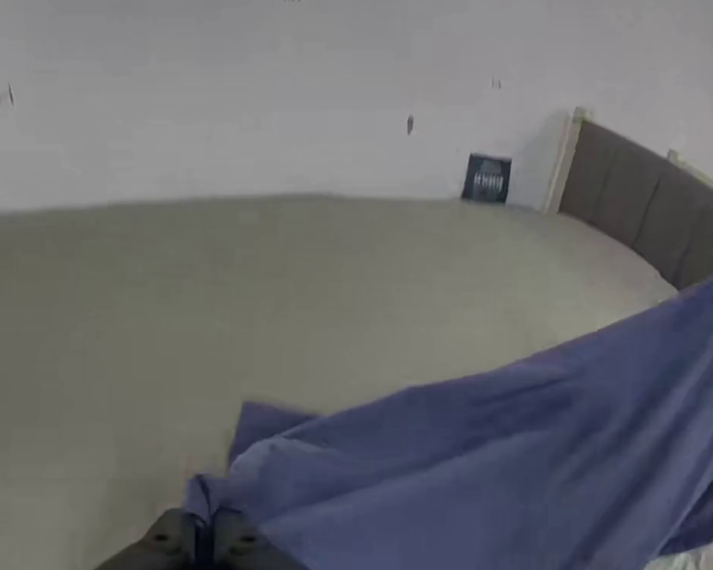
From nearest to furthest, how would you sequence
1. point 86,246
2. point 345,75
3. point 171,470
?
point 171,470, point 86,246, point 345,75

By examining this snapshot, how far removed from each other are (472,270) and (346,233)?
0.844 feet

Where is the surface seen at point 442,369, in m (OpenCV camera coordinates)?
(0.115, 0.107, 0.566)

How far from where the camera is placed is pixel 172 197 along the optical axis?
95.5 centimetres

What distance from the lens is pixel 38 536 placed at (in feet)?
0.81

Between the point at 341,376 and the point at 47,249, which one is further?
the point at 47,249

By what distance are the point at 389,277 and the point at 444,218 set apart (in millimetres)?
395

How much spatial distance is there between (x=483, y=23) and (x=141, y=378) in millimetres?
1187

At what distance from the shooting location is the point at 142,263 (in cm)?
64.5

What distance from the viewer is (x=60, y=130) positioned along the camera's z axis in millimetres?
764

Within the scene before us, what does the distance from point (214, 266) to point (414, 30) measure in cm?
78.9

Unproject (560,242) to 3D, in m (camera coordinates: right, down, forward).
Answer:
(0.543, -0.118, 1.093)

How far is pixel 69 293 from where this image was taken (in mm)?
536

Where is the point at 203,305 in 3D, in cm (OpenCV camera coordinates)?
(-21.1, 2.7, 57.6)

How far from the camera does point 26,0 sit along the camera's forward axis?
592mm

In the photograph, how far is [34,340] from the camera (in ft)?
1.44

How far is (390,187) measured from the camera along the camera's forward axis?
1192 millimetres

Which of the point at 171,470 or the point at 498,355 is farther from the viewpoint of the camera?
the point at 498,355

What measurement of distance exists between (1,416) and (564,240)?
1233 millimetres

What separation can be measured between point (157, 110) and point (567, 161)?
1.22 m

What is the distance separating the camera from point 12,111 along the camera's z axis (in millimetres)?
689

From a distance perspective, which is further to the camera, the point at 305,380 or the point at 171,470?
the point at 305,380

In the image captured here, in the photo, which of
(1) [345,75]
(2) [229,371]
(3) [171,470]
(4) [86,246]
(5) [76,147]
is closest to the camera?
(3) [171,470]
